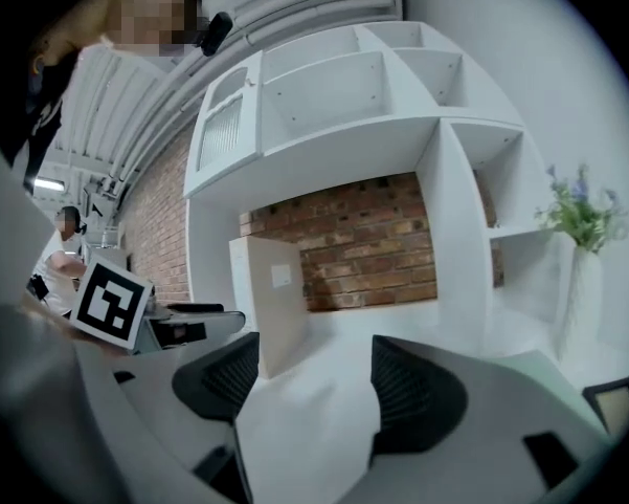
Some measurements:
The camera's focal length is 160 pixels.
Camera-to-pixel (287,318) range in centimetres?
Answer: 40.0 centimetres or so.
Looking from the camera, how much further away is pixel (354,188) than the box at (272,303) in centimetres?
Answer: About 21.2 centimetres.
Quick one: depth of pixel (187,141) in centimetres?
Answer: Maybe 97.1 centimetres.
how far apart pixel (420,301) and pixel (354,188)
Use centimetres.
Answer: About 47.6 centimetres apart.
